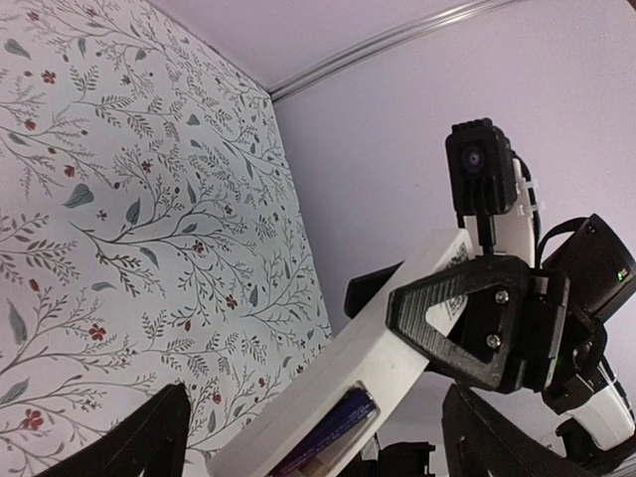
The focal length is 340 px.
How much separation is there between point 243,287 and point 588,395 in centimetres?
38.7

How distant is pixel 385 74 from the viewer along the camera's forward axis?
0.683 metres

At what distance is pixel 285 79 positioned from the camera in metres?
0.736

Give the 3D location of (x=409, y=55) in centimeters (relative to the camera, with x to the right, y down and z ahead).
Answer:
(20.9, -39.6, 66.2)

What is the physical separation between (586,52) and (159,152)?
2.728ft

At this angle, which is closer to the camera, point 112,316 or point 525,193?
point 525,193

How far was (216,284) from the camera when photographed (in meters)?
0.371

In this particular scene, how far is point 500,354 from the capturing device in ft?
0.443

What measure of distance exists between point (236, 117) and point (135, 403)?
1.508 feet

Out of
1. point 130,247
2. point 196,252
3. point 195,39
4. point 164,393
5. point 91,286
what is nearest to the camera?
point 164,393

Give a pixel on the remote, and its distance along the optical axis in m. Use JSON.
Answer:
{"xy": [383, 356], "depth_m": 0.115}

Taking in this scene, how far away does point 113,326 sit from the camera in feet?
0.771

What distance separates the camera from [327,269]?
686 millimetres

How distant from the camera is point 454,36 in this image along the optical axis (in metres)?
0.624

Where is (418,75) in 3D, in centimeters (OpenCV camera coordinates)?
(22.2, -34.0, 65.1)

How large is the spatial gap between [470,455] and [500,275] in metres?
0.086

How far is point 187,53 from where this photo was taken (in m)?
0.459

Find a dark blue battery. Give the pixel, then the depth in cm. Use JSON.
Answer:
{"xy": [333, 432], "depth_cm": 10.0}

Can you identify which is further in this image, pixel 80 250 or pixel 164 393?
pixel 80 250
